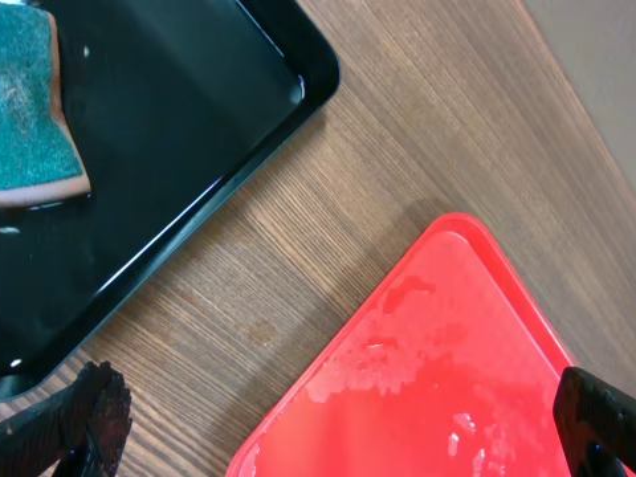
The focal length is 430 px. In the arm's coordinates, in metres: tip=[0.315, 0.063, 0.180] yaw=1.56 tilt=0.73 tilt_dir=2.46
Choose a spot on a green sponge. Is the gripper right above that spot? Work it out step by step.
Green sponge: at (3, 106)
Going straight down, the gripper lands at: (185, 319)
Error right in the image: about -0.093 m
Error up in the image: about 0.105 m
Image right, in the arm's axes = (cos(yaw), sin(yaw)) = (cos(1.56), sin(1.56)) = (0.011, 1.000)
Image up, in the arm's axes = (-sin(yaw), cos(yaw)) = (-1.000, 0.011)
Move = error right * image right + error up * image up = -0.093 * (0.011, 1.000) + 0.105 * (-1.000, 0.011) = (-0.106, -0.092) m
New position = tip + move = (0.315, 0.063) + (-0.106, -0.092) = (0.209, -0.029) m
Distance to move = sqrt((-0.106)^2 + (-0.092)^2) = 0.140 m
Lined up (within 0.02 m)? 0.140 >= 0.02, so no
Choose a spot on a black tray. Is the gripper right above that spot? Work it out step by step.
Black tray: at (168, 126)
Going straight down, the gripper lands at: (185, 319)
Error right in the image: about -0.016 m
Error up in the image: about 0.119 m
Image right, in the arm's axes = (cos(yaw), sin(yaw)) = (cos(1.56), sin(1.56)) = (0.011, 1.000)
Image up, in the arm's axes = (-sin(yaw), cos(yaw)) = (-1.000, 0.011)
Move = error right * image right + error up * image up = -0.016 * (0.011, 1.000) + 0.119 * (-1.000, 0.011) = (-0.119, -0.015) m
New position = tip + move = (0.315, 0.063) + (-0.119, -0.015) = (0.196, 0.048) m
Distance to move = sqrt((-0.119)^2 + (-0.015)^2) = 0.120 m
Lined up (within 0.02 m)? 0.120 >= 0.02, so no
